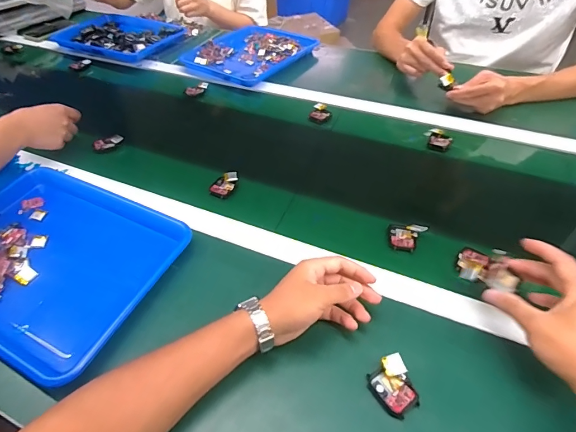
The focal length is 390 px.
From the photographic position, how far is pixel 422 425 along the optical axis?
404mm

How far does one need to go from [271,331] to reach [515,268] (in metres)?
0.280

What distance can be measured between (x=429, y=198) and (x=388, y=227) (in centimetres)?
72.0

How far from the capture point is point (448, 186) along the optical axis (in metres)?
1.192

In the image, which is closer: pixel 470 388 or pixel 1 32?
pixel 470 388

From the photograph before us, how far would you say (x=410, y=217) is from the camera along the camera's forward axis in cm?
128.3

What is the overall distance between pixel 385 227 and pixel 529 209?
69.2 centimetres

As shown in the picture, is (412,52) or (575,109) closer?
(412,52)

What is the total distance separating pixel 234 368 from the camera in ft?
1.340

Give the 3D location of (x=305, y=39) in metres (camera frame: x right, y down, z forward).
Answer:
(0.045, -0.470, 1.004)

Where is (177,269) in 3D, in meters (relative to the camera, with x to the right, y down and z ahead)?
(-0.147, 0.069, 0.505)

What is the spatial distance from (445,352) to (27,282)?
0.515m

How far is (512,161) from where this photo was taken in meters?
1.160

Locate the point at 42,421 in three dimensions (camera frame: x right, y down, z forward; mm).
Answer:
(-206, 171, 317)

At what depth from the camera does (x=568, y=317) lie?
0.396 m

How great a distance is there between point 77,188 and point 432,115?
2.342 ft

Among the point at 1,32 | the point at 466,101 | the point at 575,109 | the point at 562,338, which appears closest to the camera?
the point at 562,338

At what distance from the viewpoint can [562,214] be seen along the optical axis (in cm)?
101.8

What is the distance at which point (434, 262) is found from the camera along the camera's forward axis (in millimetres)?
540

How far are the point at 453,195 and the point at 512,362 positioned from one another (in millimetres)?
809

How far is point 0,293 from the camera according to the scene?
0.466 m

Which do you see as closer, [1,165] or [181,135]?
[1,165]

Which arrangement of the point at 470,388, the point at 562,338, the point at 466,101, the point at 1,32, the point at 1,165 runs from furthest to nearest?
1. the point at 1,32
2. the point at 466,101
3. the point at 1,165
4. the point at 470,388
5. the point at 562,338
